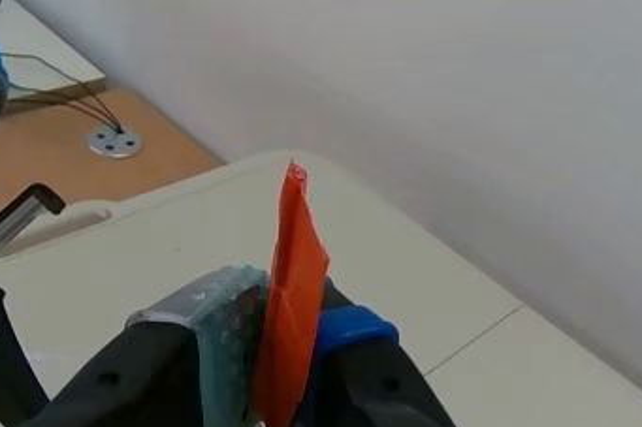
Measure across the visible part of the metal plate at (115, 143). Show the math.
Physical size ≈ 7.5 cm
Edge pixels: (87, 142), (142, 142)
Size in pixels = 142 - 87 = 55 px
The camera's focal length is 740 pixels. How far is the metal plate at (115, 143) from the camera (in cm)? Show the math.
Distance = focal length · physical size / size in pixels = 740 · 7.5 / 55 = 100.9 cm
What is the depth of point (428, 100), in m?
0.782
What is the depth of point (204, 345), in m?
0.106
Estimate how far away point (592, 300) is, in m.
0.739
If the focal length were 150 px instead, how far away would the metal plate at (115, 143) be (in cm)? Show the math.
Distance = focal length · physical size / size in pixels = 150 · 7.5 / 55 = 20.5 cm
